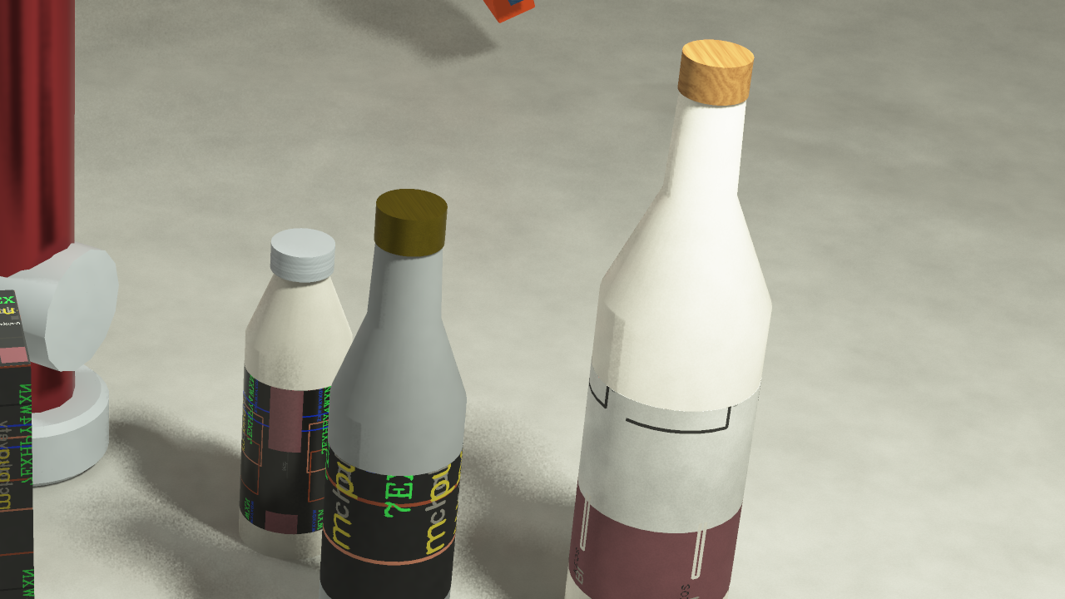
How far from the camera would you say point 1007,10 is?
1.931 meters

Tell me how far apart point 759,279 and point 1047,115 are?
0.777m

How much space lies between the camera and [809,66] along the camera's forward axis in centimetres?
178.9

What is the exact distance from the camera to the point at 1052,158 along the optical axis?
5.502ft

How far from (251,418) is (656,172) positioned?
0.527 meters

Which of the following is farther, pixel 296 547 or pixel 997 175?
pixel 997 175

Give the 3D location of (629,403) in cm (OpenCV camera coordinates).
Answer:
(4.2, 4.5, 103.6)

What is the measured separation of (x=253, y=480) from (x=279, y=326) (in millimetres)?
87

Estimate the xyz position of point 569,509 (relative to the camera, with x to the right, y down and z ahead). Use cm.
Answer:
(1.9, 10.8, 122.8)

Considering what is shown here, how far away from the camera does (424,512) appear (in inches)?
41.08

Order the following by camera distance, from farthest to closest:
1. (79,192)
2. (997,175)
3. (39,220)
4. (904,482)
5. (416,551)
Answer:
(997,175) → (79,192) → (904,482) → (39,220) → (416,551)

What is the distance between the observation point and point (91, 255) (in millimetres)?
1174

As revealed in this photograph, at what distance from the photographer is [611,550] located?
3.519ft

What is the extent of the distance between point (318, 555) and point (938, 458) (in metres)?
0.355

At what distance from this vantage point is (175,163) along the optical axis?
154.7cm

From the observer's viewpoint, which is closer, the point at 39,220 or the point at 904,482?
the point at 39,220

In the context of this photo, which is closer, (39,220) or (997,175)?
(39,220)

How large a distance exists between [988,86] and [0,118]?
88.9cm

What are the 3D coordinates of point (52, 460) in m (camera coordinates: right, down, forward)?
(-0.241, 0.081, 1.196)

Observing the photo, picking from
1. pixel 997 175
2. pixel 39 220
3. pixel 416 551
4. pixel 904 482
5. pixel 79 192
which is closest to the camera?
pixel 416 551

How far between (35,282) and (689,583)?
13.76 inches

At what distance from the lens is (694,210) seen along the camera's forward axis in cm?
100.9

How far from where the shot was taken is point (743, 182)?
5.239ft
